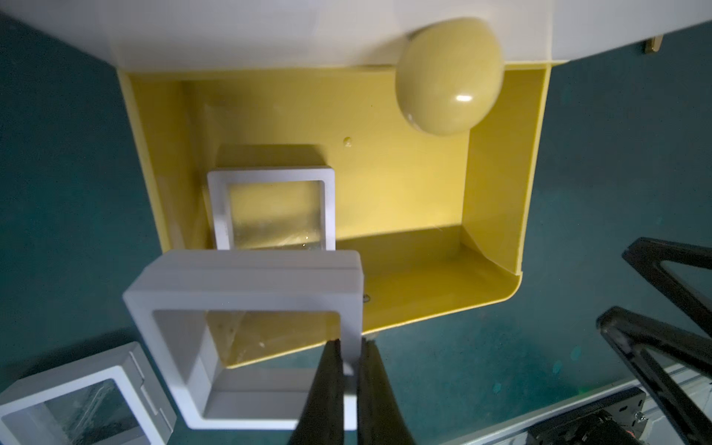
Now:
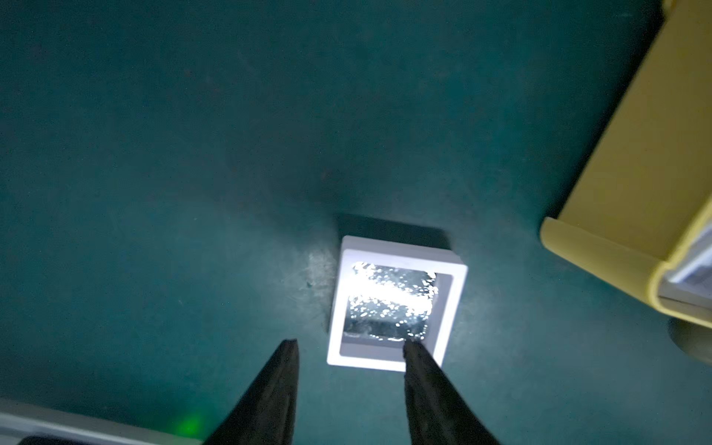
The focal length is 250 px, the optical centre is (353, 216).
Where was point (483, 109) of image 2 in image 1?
[83, 227]
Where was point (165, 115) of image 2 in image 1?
out of view
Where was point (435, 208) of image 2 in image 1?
[100, 317]
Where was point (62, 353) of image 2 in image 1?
out of view
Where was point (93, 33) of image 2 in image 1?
out of view
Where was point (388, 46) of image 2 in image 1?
out of view
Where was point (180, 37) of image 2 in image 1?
out of view
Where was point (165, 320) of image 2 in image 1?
out of view
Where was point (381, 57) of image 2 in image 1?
out of view
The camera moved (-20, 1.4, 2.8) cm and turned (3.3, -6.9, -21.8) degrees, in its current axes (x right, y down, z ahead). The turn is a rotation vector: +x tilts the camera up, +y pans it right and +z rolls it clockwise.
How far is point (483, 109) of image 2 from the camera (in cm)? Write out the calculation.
Match in image 1: (83, 227)
Lens distortion: small
Corrected for the turn = (83, 227) rotated by (-3.3, 6.9, 21.8) degrees = (152, 155)
Parallax in x = 152 - 483 = -331 px
Pixels from centre = 152 - 353 = -201 px
Depth = (focal length * move right - pixels from centre * move ahead) / parallax = (250 * (-20) - (-201) * 2.8) / (-331) = (-5000 - (-562.8)) / (-331) = -4437.2 / (-331) = 13.4 cm
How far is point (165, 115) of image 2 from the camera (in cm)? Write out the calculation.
Match in image 1: out of view, so can't triangulate
Estimated depth ≈ 12.9 cm
